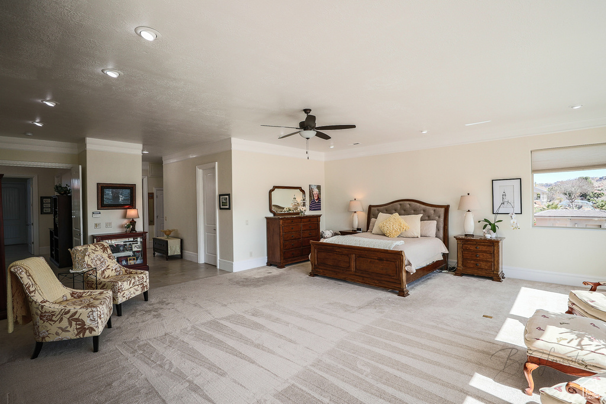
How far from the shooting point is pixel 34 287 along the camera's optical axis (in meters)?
2.80

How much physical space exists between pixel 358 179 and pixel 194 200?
3961 millimetres

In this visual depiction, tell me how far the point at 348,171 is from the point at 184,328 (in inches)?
211

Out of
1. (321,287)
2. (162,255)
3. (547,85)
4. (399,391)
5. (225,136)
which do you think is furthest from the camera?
(162,255)

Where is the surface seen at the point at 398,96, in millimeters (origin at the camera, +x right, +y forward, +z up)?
(1179, 3717, 1299)

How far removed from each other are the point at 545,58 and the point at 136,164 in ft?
22.4

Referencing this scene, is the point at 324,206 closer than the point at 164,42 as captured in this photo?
No

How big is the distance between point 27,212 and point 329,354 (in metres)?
11.9

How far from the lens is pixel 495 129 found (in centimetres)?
537

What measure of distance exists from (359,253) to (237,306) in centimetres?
211

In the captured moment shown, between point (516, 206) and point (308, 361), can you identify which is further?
point (516, 206)

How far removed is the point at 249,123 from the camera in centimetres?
489

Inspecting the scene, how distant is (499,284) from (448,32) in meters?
4.24

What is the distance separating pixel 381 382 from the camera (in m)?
2.32

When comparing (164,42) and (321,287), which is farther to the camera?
(321,287)

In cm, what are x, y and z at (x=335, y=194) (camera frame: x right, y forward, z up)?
(85, 791, 20)

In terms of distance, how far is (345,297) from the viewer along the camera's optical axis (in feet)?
14.3

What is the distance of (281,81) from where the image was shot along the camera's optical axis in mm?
3188

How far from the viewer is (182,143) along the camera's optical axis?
6.47m

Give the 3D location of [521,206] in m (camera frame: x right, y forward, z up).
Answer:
(3.81, 5.27, -0.07)

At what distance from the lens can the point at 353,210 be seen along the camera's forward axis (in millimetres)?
7129

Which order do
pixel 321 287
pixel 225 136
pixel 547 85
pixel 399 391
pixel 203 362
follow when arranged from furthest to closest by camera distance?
pixel 225 136 → pixel 321 287 → pixel 547 85 → pixel 203 362 → pixel 399 391

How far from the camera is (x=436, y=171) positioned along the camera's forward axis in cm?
619
